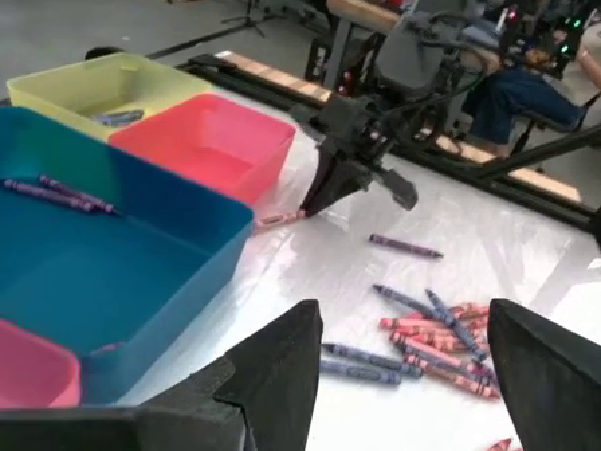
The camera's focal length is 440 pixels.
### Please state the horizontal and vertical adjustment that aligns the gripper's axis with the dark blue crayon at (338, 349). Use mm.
Left by 33 mm, down by 158 mm.

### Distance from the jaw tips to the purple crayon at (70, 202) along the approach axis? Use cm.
Around 30.4 cm.

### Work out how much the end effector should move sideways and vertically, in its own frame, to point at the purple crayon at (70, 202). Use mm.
Left by 293 mm, down by 46 mm.

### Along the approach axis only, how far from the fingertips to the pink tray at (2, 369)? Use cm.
Around 12.0 cm.

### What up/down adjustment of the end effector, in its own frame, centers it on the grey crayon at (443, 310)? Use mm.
Down by 156 mm.

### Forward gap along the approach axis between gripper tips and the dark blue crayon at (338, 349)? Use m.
Around 0.229 m.

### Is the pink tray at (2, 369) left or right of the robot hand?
Left.

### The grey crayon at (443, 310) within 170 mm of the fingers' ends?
No.

